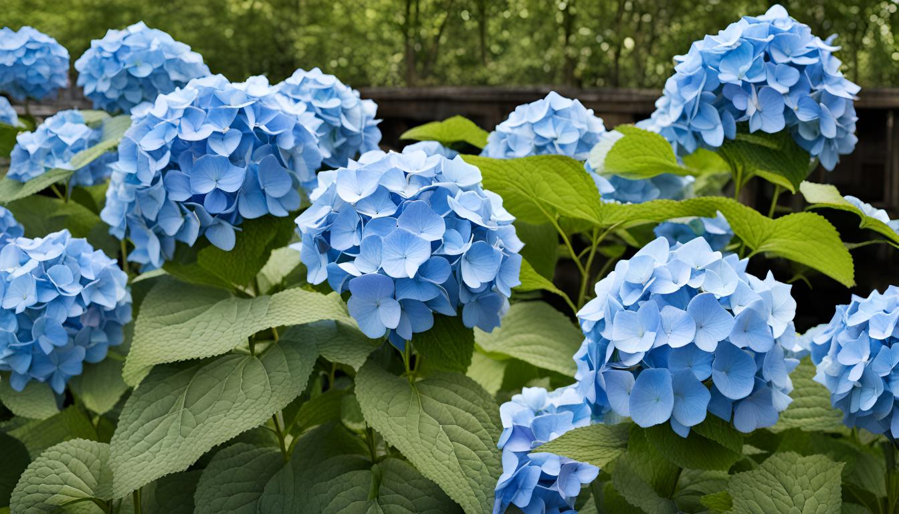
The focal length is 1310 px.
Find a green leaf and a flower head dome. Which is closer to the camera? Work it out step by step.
Green leaf: at (213, 322), depth ≈ 106.4 cm
Flower head dome: at (411, 242), depth ≈ 96.2 cm
Depths: 96.2 < 106.4
Answer: flower head dome
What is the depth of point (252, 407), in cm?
100.8
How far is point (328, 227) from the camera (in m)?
0.999
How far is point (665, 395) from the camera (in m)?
0.920
